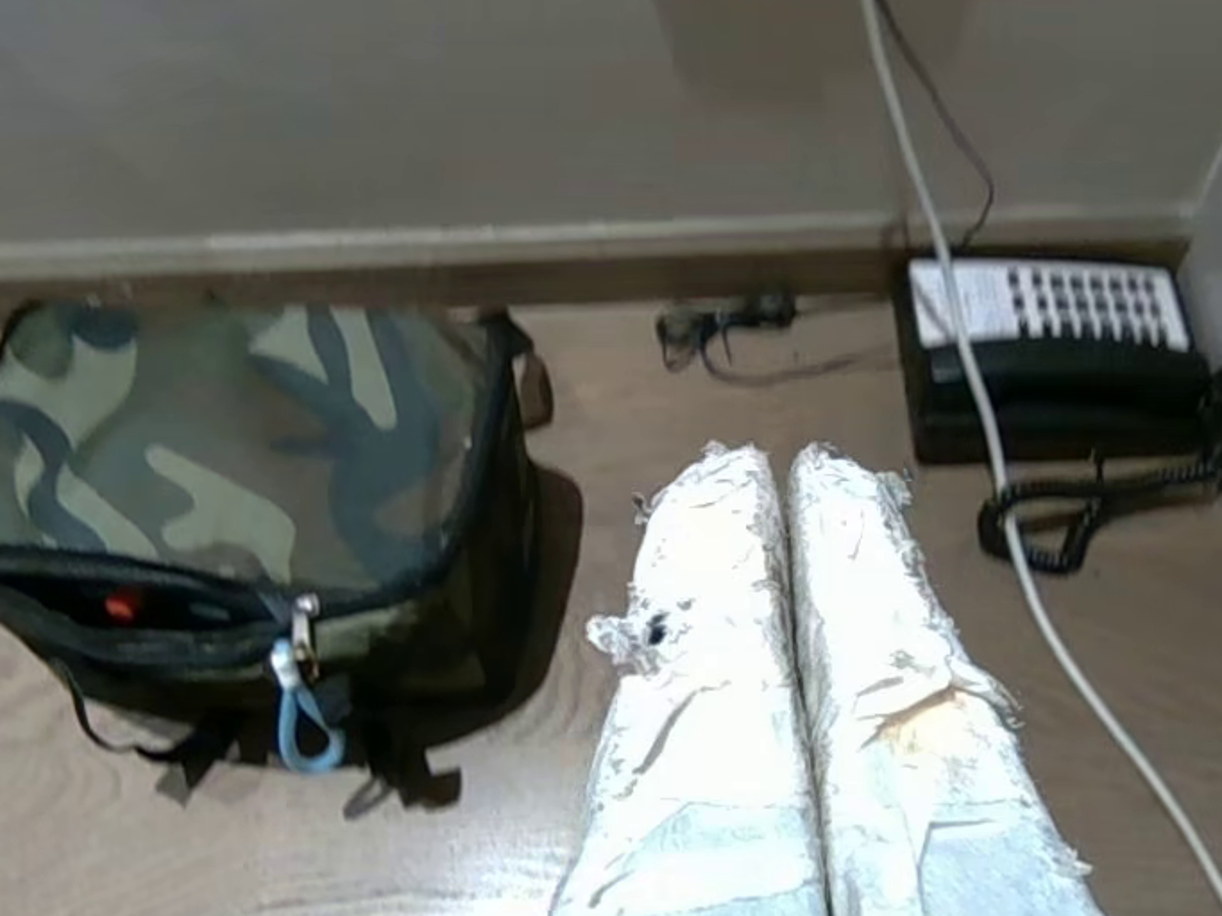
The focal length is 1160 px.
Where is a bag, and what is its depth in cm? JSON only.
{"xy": [233, 514], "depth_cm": 64.6}
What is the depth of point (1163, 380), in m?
0.79
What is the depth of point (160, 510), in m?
0.64
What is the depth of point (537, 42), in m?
0.73
